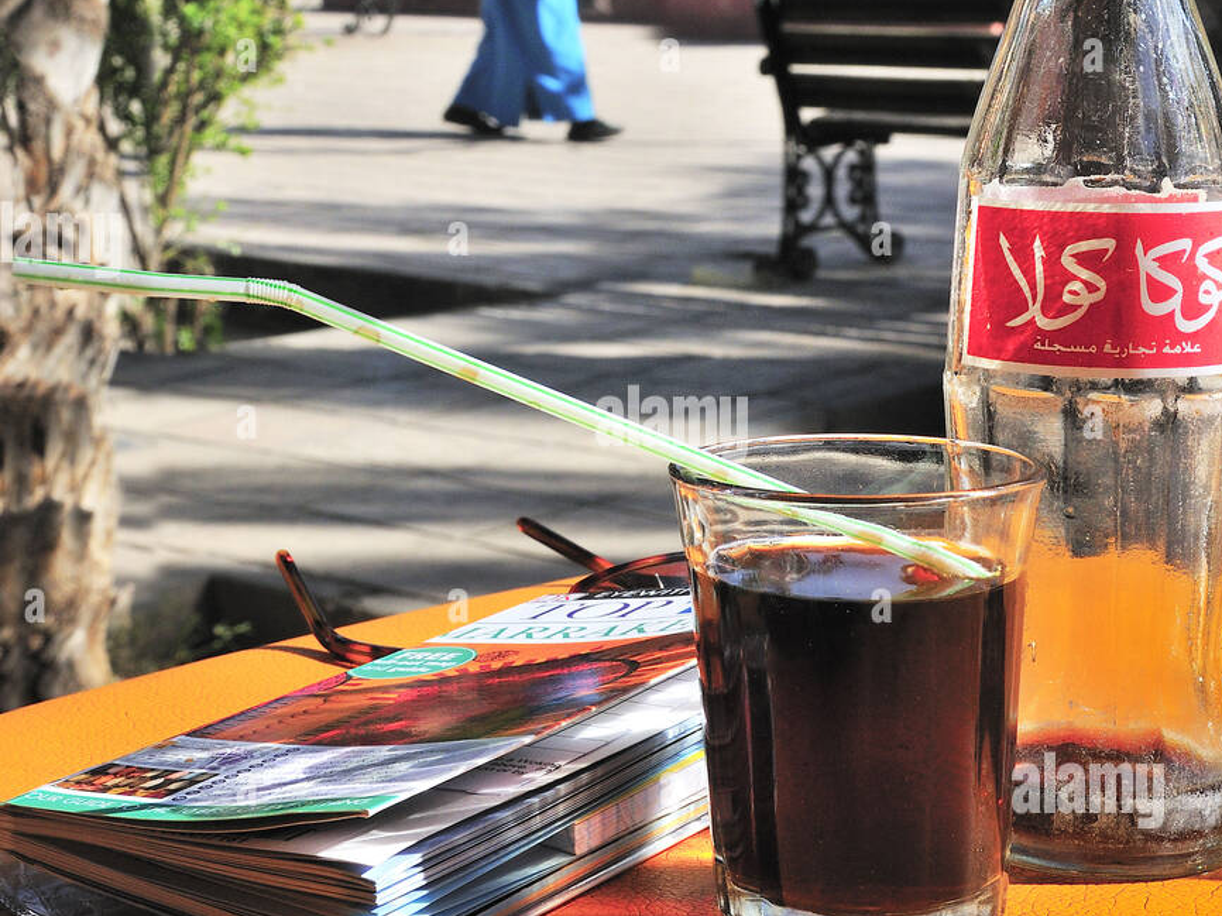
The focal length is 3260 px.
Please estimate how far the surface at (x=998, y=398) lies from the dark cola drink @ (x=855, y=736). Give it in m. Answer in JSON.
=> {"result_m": 0.112}
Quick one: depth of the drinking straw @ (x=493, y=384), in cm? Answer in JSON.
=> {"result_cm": 61.5}
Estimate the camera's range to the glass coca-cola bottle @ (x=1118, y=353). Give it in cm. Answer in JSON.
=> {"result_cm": 69.8}
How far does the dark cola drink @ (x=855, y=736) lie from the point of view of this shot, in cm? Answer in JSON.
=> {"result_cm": 64.7}
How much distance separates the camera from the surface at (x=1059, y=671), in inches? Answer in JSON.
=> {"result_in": 29.0}
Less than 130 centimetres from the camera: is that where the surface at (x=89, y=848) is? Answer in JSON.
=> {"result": true}
